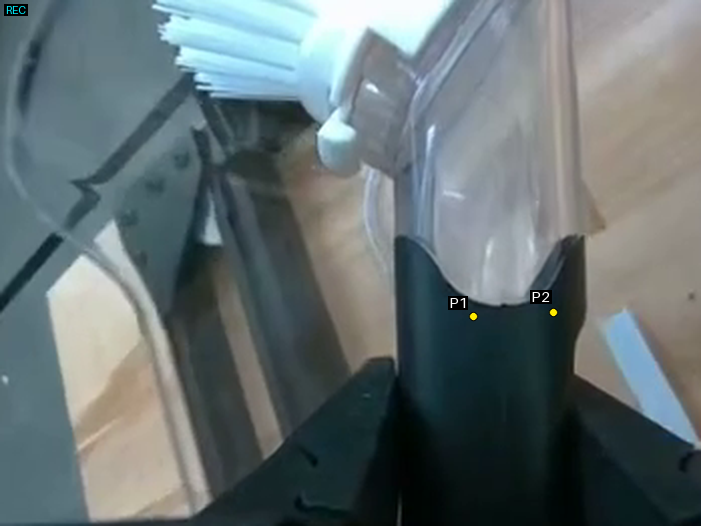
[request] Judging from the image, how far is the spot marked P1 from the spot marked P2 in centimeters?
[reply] 1.1 cm.
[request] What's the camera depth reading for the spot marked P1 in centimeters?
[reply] 8.4 cm.
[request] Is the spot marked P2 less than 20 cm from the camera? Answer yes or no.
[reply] Yes.
